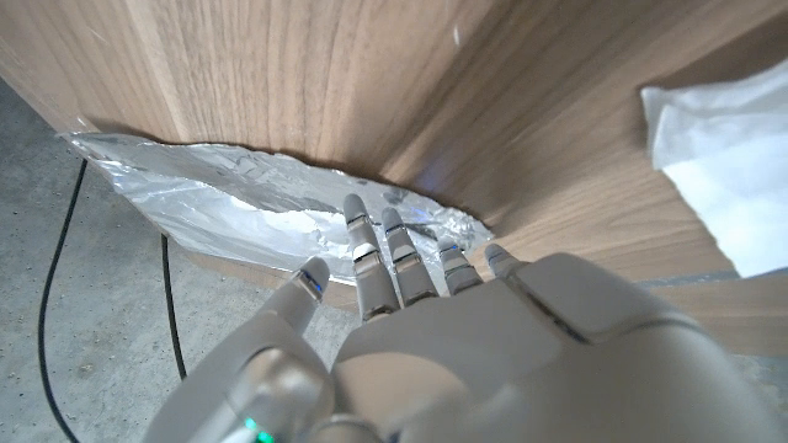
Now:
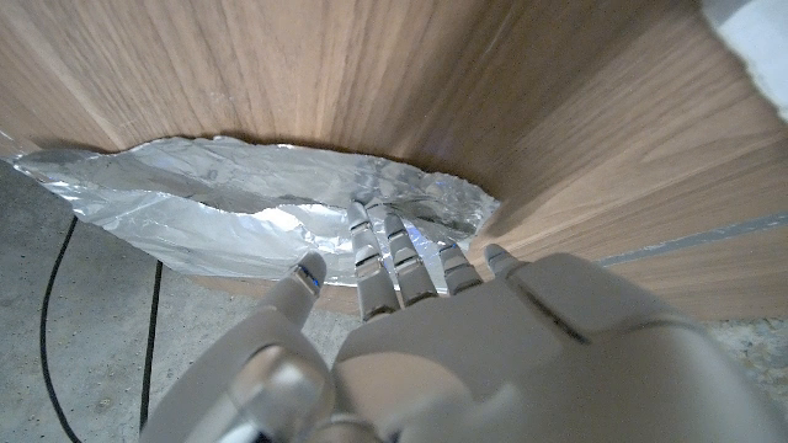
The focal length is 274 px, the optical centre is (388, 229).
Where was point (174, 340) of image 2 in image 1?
[162, 313]
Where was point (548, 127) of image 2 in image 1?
[545, 192]
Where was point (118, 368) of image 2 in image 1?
[104, 335]
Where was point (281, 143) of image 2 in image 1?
[334, 168]
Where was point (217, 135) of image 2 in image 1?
[278, 152]
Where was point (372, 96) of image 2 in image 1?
[418, 152]
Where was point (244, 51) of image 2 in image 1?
[331, 109]
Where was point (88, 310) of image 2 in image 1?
[78, 275]
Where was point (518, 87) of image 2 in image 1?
[528, 165]
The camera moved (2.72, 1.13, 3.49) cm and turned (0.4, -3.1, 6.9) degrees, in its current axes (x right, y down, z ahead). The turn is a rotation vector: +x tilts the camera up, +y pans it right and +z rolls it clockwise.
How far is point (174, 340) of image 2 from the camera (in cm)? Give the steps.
In image 1: (162, 313)
Lens distortion: small, but non-square pixels can throw off triangulation
Estimated depth ≈ 63.9 cm
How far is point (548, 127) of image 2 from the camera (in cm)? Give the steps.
In image 1: (545, 192)
Lens distortion: small, but non-square pixels can throw off triangulation
Estimated depth ≈ 12.1 cm
